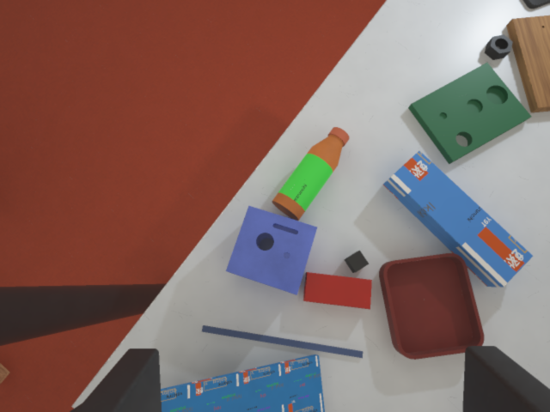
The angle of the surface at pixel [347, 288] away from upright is 90°.
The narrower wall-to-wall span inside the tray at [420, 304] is 0.10 m.
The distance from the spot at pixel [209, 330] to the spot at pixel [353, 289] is 0.21 m.
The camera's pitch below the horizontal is 77°.
